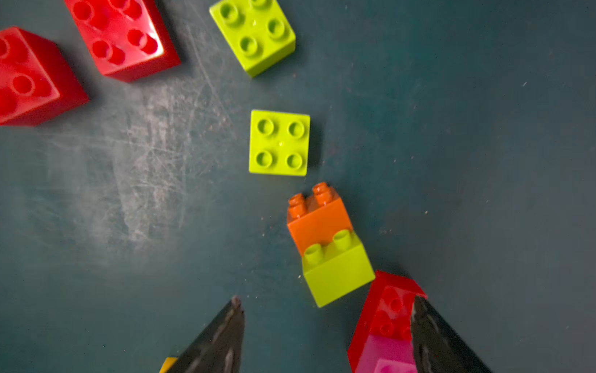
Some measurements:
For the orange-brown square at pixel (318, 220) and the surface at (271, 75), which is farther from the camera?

surface at (271, 75)

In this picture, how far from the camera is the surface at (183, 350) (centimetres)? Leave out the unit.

17.7

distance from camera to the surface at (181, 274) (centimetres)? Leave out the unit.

16.8

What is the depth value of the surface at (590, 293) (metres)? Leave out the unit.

0.199

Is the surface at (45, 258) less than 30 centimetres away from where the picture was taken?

Yes.

